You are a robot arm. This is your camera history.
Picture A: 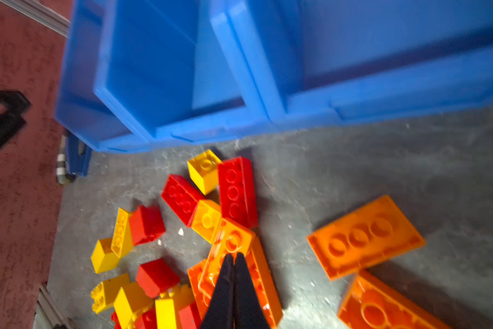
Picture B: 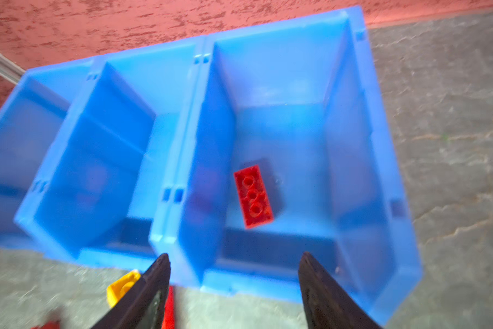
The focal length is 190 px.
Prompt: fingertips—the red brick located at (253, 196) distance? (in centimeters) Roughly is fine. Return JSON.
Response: {"estimate_cm": 13}

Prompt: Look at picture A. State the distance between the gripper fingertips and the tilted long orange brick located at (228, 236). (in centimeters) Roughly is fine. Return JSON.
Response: {"estimate_cm": 7}

